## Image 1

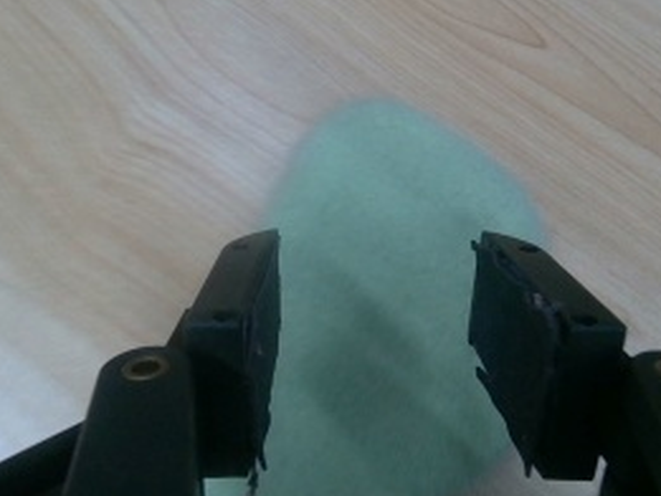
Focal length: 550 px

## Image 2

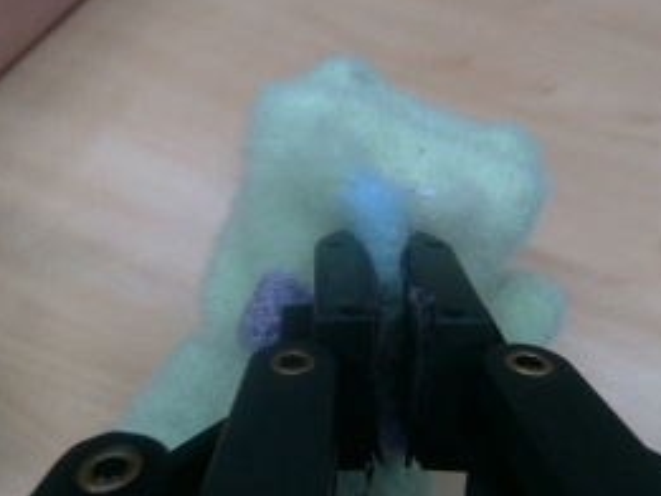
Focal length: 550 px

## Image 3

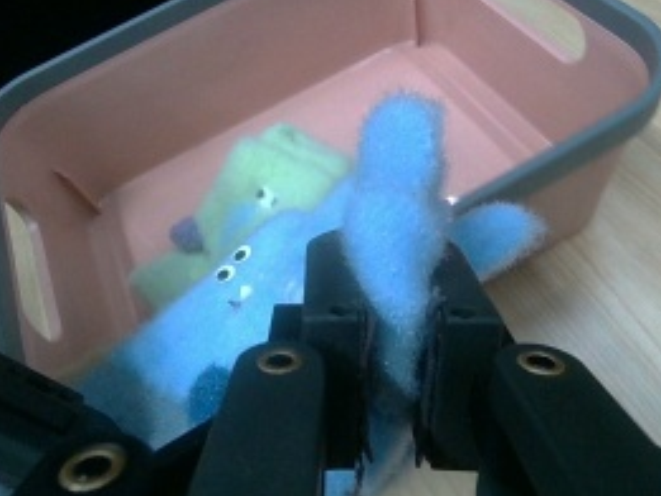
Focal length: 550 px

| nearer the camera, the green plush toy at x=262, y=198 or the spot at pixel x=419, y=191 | the spot at pixel x=419, y=191 |
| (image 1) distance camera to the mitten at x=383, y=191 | 155 mm |
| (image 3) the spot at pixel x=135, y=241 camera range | 313 mm |
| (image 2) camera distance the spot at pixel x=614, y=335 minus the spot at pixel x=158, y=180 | -33 mm |
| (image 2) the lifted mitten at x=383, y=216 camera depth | 93 mm |
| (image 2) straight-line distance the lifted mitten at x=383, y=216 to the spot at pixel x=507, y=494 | 46 mm |
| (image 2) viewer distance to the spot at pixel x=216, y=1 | 298 mm |
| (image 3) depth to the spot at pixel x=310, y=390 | 66 mm |
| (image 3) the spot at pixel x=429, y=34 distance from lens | 343 mm |
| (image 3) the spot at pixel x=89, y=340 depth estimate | 254 mm |
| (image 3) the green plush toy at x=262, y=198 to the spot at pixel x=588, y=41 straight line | 155 mm |
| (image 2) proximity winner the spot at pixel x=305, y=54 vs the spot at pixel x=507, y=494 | the spot at pixel x=507, y=494 |
